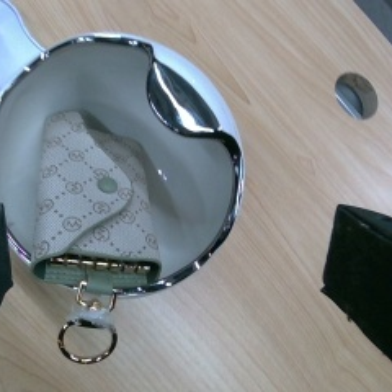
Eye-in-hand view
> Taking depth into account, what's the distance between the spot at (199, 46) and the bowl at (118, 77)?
The distance separating the spot at (199, 46) and the bowl at (118, 77) is roughly 15.2 centimetres.
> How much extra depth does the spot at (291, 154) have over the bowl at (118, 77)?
With the bowl at (118, 77) set to zero depth, the spot at (291, 154) sits at 14.2 centimetres.
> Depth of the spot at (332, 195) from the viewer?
Measured from the camera, the spot at (332, 195) is 33.3 centimetres away.
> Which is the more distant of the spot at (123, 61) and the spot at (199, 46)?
Of the spot at (123, 61) and the spot at (199, 46), the one farther from the camera is the spot at (199, 46).
